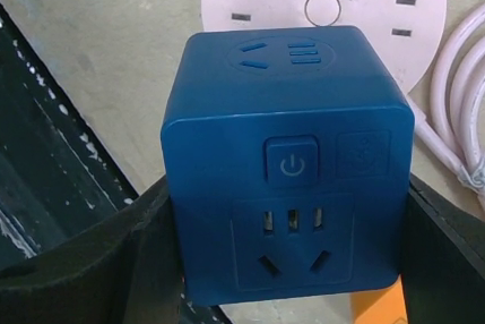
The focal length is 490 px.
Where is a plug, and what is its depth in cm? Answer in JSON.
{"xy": [287, 133], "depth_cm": 10.9}
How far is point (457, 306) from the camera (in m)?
0.078
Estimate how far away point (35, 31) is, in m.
0.236
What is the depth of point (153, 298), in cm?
9.1
